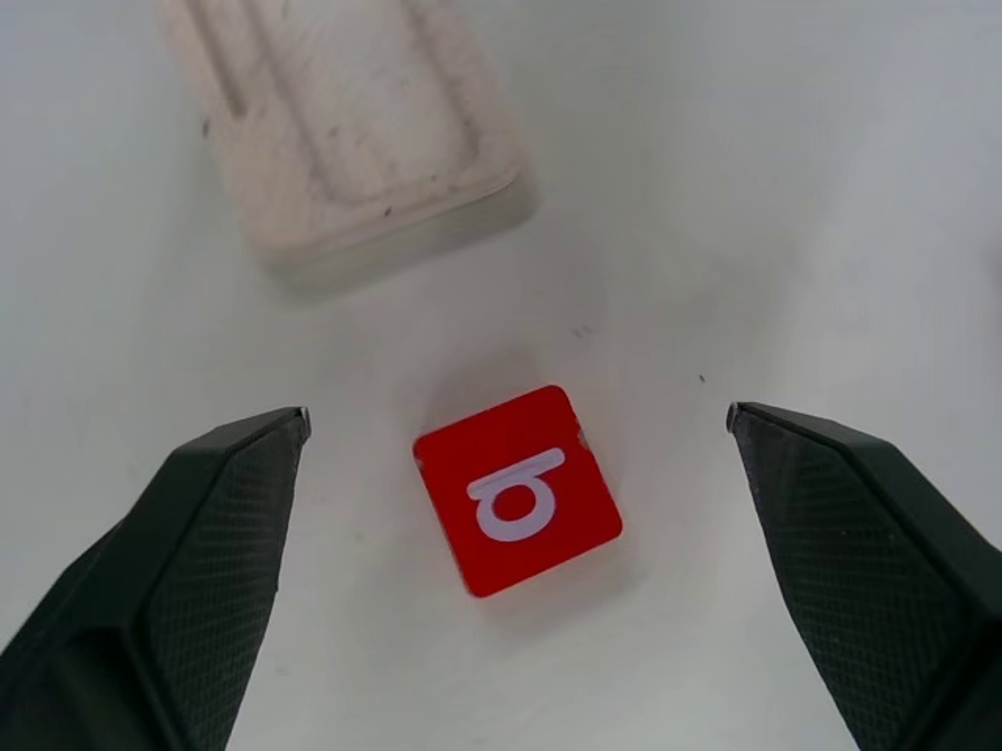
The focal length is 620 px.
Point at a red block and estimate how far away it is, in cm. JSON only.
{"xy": [512, 477], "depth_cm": 11.3}
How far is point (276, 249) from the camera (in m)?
0.127
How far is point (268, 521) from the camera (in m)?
0.085
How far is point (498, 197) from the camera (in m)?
0.133
